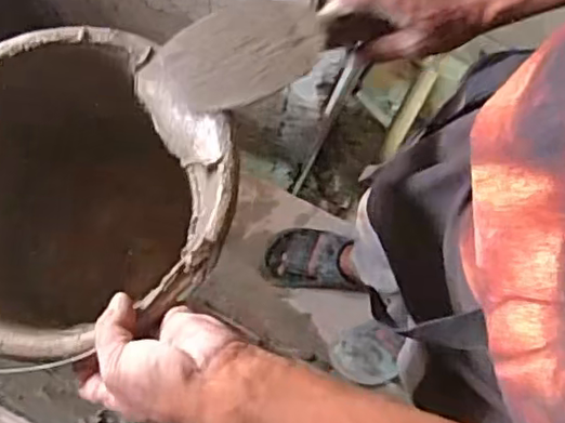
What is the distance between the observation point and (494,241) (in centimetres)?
35.4

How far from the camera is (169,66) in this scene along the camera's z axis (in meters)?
0.48

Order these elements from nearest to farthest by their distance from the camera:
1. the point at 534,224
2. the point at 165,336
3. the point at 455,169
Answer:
the point at 534,224
the point at 165,336
the point at 455,169

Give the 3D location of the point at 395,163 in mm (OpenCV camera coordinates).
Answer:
(97, -42, 585)

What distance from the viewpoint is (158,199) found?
60.1 centimetres

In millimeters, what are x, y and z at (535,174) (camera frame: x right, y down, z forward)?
(115, -17, 312)

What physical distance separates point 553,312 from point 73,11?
1.35 m

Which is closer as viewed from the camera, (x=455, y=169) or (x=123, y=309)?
(x=123, y=309)

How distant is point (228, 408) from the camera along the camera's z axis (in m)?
0.37

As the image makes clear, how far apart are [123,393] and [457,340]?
0.682 feet

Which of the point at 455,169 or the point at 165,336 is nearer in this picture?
the point at 165,336

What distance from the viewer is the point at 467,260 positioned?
17.98 inches

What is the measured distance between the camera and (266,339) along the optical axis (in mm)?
1304

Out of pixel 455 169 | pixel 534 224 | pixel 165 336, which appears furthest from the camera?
pixel 455 169

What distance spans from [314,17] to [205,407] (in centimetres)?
30.9

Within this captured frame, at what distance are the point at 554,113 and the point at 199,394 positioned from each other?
0.750ft

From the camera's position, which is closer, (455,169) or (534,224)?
(534,224)

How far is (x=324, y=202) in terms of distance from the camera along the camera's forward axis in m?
2.47

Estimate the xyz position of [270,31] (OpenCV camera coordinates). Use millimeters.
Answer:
(-10, -139, 510)

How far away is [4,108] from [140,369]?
0.28 meters

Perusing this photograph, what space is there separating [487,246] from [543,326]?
49 millimetres

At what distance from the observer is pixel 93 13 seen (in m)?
1.39

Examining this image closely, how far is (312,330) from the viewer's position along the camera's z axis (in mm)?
1337
